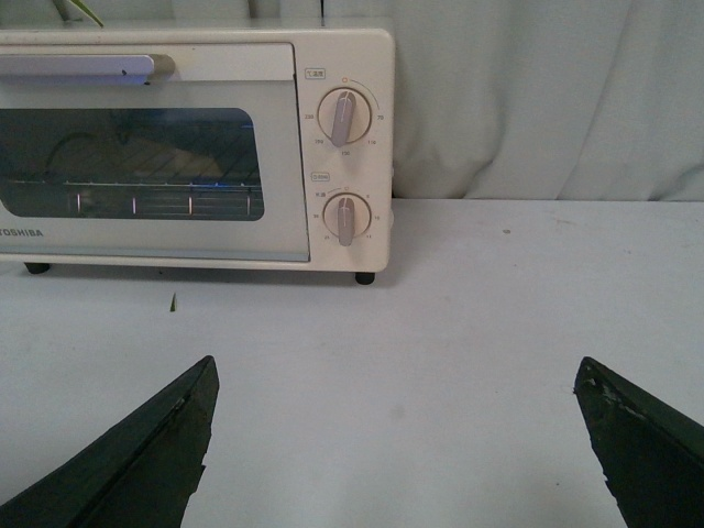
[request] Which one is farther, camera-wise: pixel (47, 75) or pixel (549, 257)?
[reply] Pixel (549, 257)
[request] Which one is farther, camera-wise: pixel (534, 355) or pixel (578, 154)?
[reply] Pixel (578, 154)
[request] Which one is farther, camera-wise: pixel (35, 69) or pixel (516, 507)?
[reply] Pixel (35, 69)
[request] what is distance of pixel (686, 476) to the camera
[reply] 7.1 cm
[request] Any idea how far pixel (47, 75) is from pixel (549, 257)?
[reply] 43.0 cm
